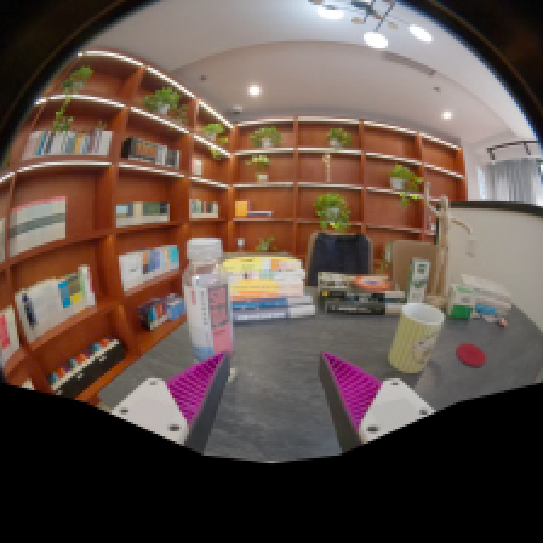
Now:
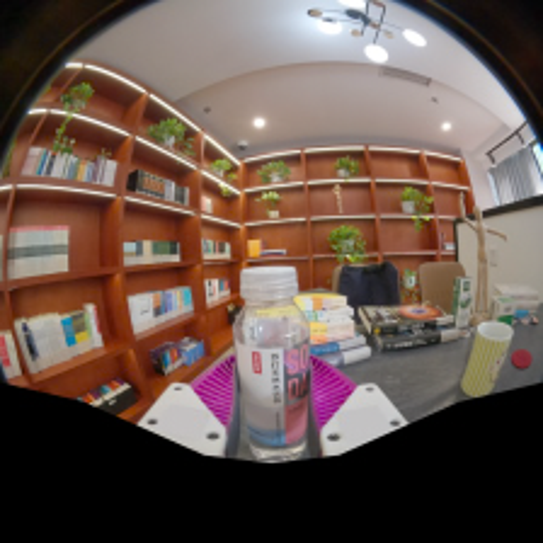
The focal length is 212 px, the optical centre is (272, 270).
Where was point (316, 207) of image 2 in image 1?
[305, 173]
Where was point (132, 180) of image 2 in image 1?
[125, 147]
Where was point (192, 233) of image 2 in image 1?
[181, 194]
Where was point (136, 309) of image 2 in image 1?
[126, 267]
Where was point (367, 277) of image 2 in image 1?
[340, 246]
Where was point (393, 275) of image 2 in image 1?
[365, 246]
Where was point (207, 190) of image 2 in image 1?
[198, 152]
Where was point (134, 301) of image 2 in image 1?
[124, 260]
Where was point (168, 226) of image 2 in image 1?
[159, 188]
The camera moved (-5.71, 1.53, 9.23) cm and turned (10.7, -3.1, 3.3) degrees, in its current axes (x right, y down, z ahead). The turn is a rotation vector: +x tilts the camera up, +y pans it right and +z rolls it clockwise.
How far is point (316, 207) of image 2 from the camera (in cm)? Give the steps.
Same point in image 1: (305, 173)
Lens distortion: too large to triangulate
Estimated depth ~ 247.9 cm
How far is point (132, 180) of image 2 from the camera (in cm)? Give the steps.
Same point in image 1: (125, 147)
Lens distortion: too large to triangulate
Estimated depth ~ 116.7 cm
